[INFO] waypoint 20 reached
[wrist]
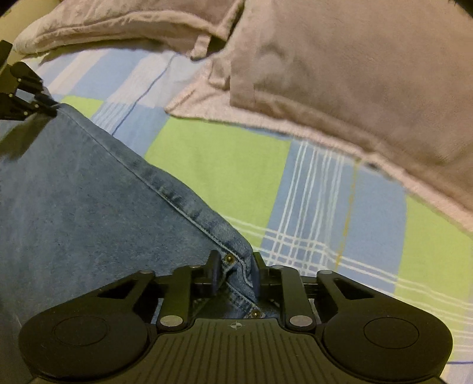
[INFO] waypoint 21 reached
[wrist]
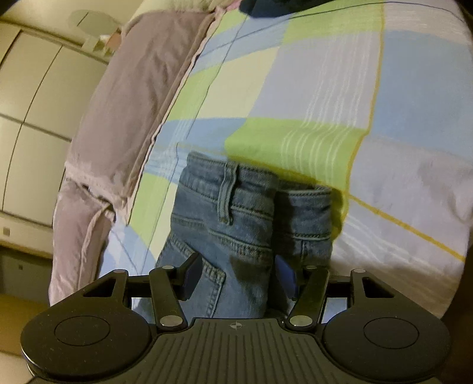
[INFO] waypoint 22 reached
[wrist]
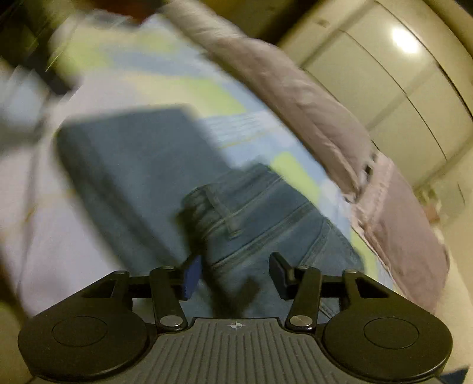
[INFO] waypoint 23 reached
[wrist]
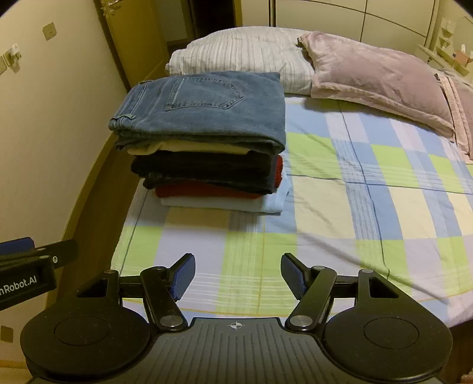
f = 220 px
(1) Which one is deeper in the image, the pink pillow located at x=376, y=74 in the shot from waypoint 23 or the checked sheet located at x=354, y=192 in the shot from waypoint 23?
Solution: pink pillow
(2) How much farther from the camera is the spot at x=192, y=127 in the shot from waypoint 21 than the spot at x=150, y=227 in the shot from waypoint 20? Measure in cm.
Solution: 26
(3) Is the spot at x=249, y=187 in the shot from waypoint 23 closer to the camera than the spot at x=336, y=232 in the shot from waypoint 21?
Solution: no
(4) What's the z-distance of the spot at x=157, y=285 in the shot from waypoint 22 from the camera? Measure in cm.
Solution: 8
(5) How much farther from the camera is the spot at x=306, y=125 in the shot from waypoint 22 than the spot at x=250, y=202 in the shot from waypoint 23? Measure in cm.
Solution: 22
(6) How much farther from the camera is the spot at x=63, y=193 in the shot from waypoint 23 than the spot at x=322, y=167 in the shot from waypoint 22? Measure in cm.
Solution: 32
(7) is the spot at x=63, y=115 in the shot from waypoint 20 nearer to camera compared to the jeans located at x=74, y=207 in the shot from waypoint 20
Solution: no
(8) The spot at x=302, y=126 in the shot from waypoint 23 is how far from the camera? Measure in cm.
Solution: 65
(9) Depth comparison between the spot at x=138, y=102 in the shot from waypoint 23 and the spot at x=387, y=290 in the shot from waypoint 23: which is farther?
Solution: spot at x=138, y=102 in the shot from waypoint 23
